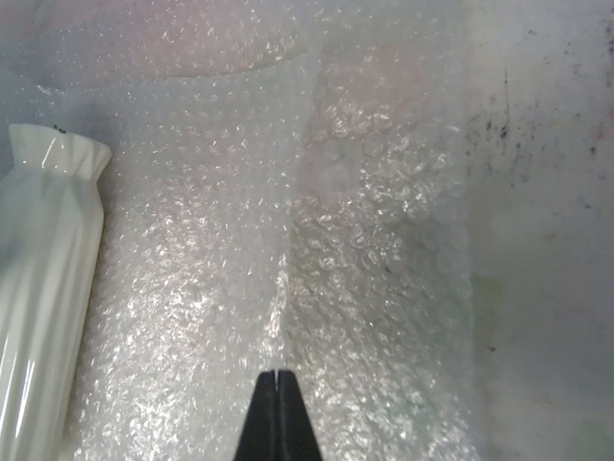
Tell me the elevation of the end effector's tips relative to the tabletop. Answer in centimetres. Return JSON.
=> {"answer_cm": 6.6}
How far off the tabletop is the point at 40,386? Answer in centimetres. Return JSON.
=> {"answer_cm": 3.4}
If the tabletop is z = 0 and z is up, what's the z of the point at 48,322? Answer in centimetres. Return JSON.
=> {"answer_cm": 3.7}
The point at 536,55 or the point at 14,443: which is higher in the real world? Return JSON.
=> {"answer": "point at 14,443"}
